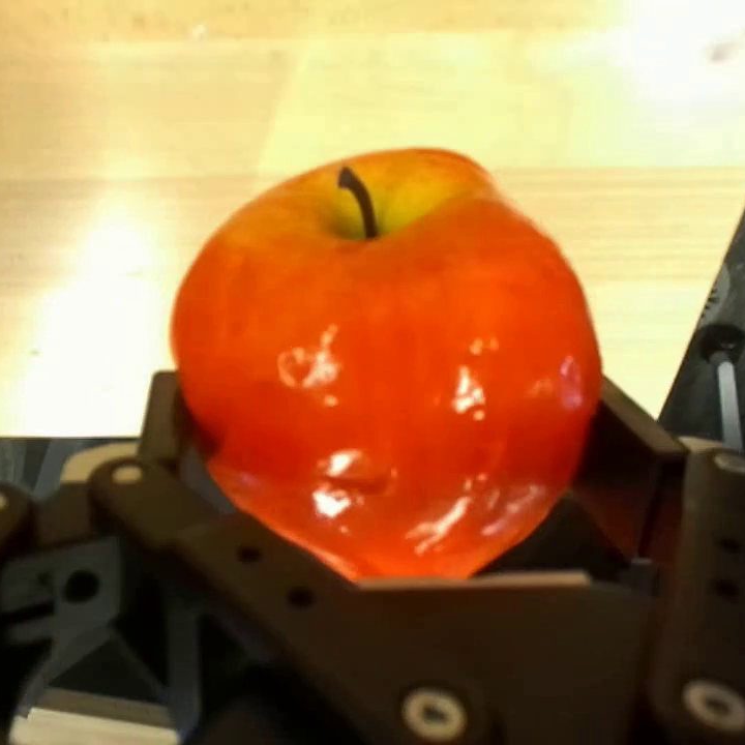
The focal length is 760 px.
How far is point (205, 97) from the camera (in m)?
0.253
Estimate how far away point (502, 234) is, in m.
0.132
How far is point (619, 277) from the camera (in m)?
0.282
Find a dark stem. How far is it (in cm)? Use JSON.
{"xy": [365, 207], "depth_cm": 14.9}
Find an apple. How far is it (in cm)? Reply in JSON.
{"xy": [383, 384], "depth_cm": 12.1}
